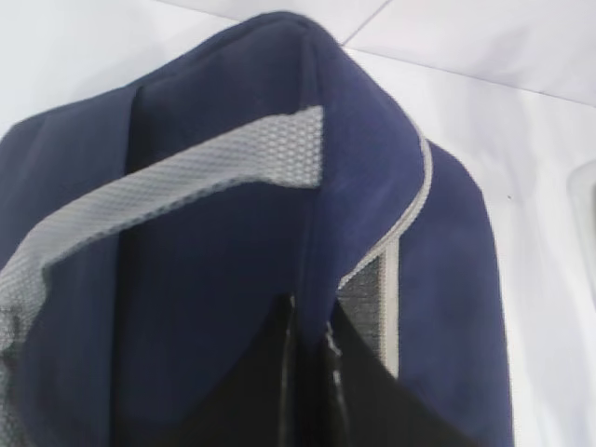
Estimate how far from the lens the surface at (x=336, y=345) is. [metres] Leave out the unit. 0.090
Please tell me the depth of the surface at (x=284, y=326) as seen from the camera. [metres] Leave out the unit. 0.098
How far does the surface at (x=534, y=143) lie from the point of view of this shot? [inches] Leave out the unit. 26.1
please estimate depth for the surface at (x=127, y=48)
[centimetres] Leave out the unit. 33.8
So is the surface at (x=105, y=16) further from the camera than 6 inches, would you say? yes
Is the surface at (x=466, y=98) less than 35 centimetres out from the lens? no
